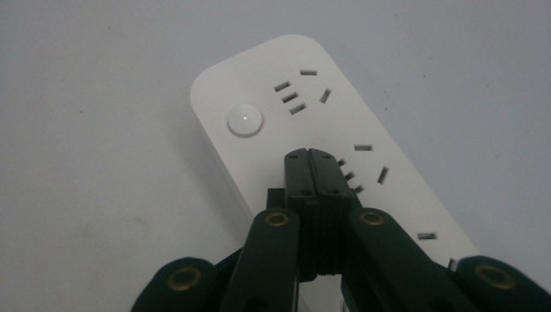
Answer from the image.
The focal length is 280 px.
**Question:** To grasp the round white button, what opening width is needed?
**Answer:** 14 millimeters

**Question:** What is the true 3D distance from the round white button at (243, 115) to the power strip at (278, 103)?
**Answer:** 16 millimeters

